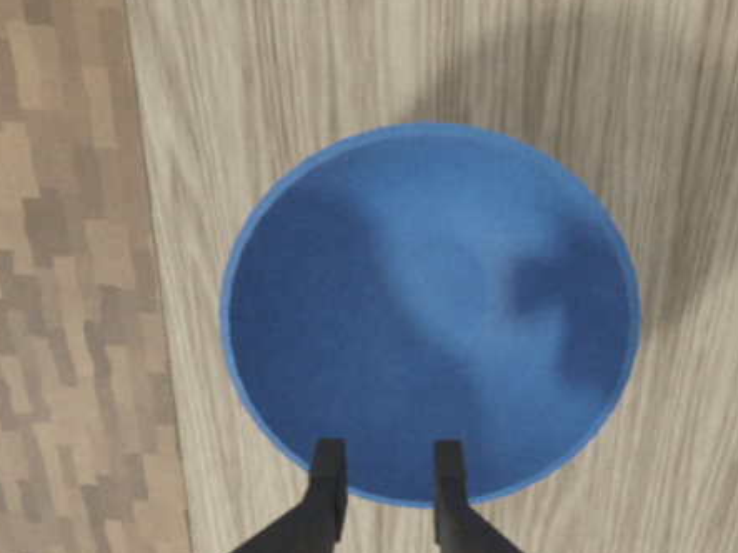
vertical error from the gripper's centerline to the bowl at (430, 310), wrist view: Up by 2.7 centimetres.
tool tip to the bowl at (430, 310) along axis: 6.1 centimetres.
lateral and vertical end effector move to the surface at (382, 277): Left by 0.6 centimetres, then up by 4.1 centimetres.
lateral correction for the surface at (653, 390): Right by 10.7 centimetres.
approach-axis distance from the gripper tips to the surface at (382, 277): 6.1 centimetres.
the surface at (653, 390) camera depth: 19.5 centimetres.
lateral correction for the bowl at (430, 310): Right.
